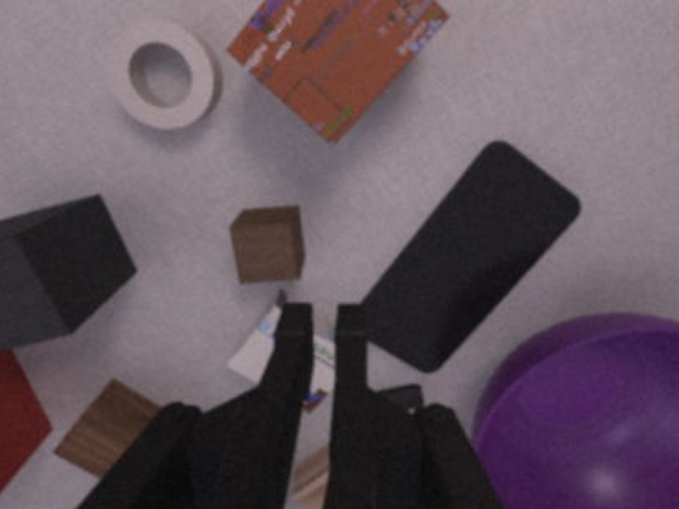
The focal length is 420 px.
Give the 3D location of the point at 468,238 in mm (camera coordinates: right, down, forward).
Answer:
(82, -10, 262)

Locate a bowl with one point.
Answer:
(618, 430)

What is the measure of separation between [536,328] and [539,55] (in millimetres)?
181

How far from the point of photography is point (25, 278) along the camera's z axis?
20.7 centimetres

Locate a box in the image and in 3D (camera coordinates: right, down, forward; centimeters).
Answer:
(337, 25), at (0.0, -9.5, 16.9)

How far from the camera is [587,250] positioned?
0.895 feet

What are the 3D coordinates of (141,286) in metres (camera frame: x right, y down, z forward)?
(-0.129, 0.020, 0.289)

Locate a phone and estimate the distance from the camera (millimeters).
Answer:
(468, 256), 267 millimeters

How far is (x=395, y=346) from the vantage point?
295 millimetres

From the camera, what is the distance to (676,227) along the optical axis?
265 mm

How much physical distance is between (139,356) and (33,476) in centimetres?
14.7

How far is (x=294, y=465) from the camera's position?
1.152 ft

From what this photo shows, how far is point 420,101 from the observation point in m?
0.238

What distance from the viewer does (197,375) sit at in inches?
12.50

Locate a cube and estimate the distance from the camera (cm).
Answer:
(268,243), 23.7 cm

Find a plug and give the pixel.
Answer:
(405, 395)

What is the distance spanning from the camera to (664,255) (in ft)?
0.897
